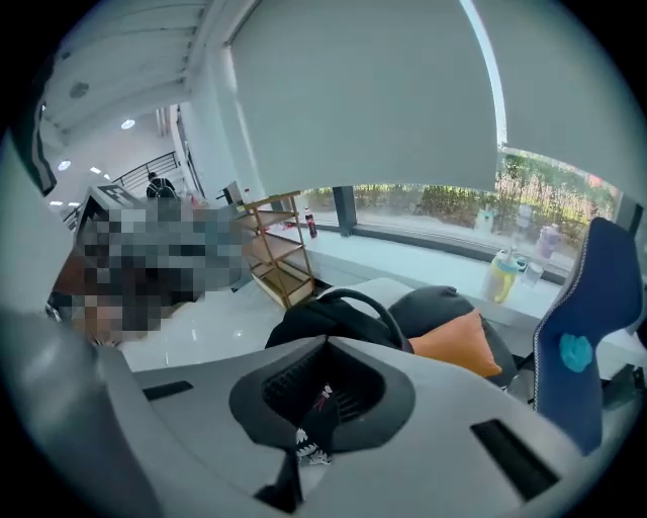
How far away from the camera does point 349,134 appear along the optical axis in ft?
2.227

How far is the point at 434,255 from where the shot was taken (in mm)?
757

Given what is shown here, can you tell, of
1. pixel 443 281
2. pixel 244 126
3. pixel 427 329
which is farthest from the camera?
pixel 244 126

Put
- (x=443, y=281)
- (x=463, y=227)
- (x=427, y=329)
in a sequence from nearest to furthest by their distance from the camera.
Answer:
(x=427, y=329) → (x=443, y=281) → (x=463, y=227)

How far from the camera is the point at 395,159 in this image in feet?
2.017

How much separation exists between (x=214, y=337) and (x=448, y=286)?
1899 mm

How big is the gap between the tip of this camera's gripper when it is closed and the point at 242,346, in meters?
1.446

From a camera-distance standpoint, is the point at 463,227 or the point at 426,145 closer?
the point at 426,145

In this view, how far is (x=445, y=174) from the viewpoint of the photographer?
1.667ft

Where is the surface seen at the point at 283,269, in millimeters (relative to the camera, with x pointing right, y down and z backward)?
(-422, 102, -1488)

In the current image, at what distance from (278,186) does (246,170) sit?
454 millimetres

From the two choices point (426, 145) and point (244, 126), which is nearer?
point (426, 145)

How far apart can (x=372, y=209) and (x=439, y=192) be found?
47.5 cm

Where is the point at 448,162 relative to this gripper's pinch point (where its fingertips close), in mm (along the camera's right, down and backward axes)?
(529, -467, -368)

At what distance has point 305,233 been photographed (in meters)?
1.410

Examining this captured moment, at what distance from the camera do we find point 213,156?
1.451 m

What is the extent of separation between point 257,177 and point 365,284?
155.0cm

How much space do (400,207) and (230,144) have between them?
1.651 m

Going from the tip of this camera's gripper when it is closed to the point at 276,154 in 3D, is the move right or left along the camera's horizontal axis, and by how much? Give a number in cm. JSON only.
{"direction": "left", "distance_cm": 40.8}

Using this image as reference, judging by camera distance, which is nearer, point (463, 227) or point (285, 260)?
point (463, 227)

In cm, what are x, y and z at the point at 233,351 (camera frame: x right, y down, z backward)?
(-81.8, 81.4, -109.7)

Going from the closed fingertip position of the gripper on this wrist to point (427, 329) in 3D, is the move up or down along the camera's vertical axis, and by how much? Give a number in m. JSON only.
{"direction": "down", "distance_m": 0.193}

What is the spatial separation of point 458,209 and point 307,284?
4.000 ft

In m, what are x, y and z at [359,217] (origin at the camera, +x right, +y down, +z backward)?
(0.271, -0.341, -1.179)

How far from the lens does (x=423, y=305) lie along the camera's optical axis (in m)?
0.512

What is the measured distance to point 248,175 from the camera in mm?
1367

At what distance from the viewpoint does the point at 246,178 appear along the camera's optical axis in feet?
4.474
